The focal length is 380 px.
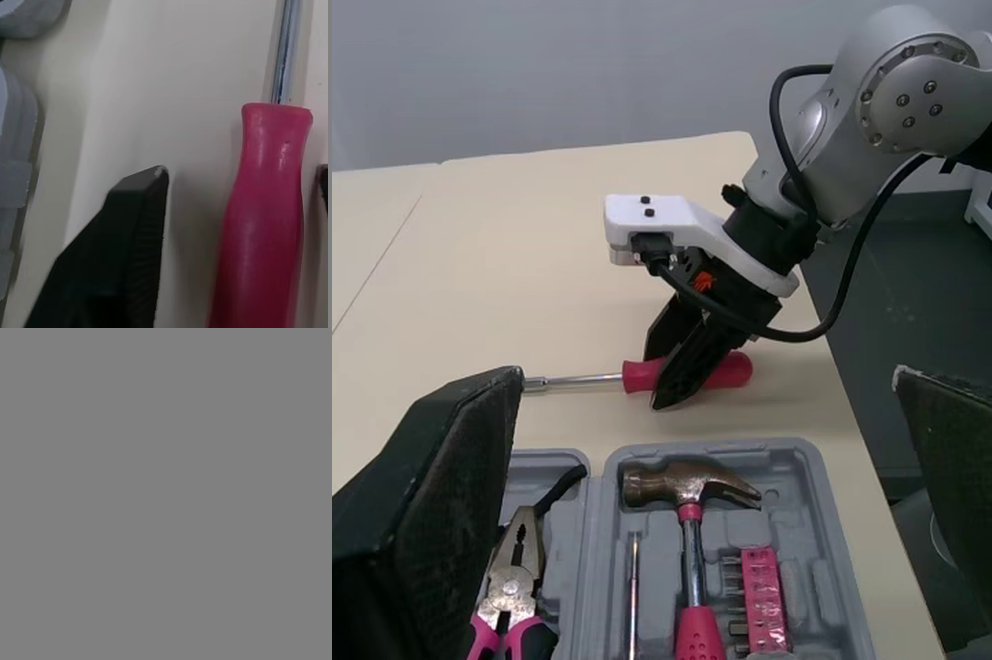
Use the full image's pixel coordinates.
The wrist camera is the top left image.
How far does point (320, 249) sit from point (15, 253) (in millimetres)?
87

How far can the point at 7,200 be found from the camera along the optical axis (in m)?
0.11

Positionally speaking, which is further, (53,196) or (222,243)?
(53,196)

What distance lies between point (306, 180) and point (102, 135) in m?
0.06

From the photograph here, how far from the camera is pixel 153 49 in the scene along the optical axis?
0.11m

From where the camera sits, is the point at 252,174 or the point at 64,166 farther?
the point at 64,166

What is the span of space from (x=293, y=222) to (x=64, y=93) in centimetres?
7.7

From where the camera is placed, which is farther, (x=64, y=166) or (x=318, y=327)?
(x=64, y=166)

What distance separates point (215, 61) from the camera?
10.8 centimetres

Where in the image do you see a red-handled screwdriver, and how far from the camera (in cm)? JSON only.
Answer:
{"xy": [259, 228], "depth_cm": 8.9}

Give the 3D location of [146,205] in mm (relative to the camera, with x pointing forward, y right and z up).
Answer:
(81, -3, -9)

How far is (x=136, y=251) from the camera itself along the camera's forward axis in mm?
69

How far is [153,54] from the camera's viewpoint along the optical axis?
113 mm

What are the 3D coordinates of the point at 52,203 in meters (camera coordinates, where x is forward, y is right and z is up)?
(0.116, -0.032, -0.011)

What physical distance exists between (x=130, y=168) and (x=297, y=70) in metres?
0.06

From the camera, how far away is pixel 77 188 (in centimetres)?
11.4

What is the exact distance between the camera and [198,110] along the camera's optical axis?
0.354ft

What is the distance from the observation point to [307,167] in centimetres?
10.0
